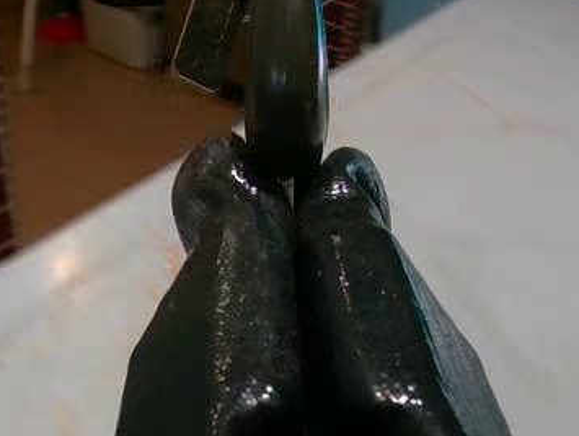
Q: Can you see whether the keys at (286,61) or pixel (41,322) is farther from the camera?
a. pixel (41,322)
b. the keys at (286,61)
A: a
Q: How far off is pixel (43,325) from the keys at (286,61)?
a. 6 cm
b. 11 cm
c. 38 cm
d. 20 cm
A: d
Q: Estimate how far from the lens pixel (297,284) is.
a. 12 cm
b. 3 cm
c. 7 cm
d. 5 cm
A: c
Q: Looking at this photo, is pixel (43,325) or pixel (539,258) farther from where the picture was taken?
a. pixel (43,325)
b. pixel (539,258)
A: b
